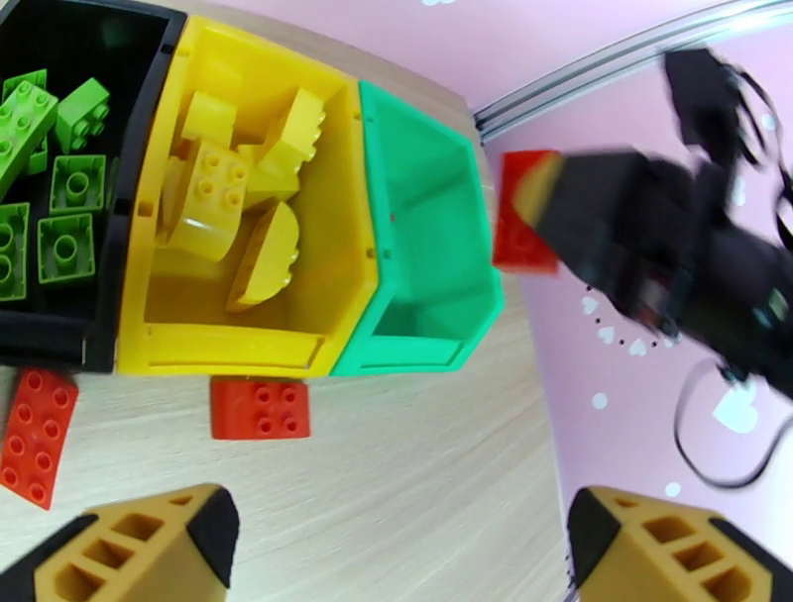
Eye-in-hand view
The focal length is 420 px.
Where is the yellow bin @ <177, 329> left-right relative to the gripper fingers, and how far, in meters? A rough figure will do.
Approximately 0.10 m left.
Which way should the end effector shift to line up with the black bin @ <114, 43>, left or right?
Confirmed: left.
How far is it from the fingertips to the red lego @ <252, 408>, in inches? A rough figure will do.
6 in.
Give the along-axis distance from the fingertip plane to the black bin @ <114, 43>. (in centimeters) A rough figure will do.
14 cm in the pointing direction.
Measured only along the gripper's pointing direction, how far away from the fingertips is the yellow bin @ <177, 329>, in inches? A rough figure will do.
Roughly 3 in ahead of the tips.
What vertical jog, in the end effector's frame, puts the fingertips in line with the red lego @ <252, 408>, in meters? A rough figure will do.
Go 0.06 m down.
